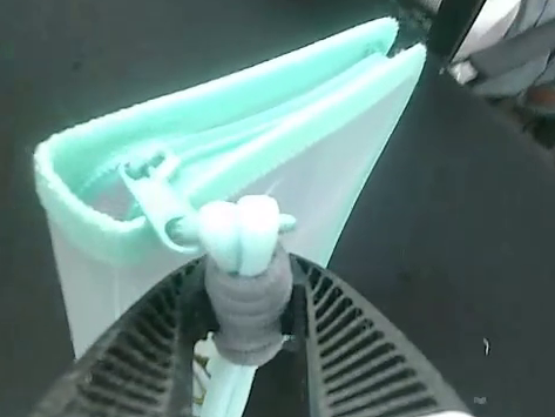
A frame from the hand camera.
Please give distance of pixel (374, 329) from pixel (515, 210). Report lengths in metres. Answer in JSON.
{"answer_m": 0.348}

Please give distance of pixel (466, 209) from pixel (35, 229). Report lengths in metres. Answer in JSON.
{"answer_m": 0.295}

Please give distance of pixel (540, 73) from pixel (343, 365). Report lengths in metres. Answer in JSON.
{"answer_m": 1.019}

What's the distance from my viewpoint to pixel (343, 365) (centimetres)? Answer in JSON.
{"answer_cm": 9.5}

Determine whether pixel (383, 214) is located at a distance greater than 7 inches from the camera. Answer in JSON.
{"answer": true}

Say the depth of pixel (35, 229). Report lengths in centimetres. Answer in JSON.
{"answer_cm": 31.5}

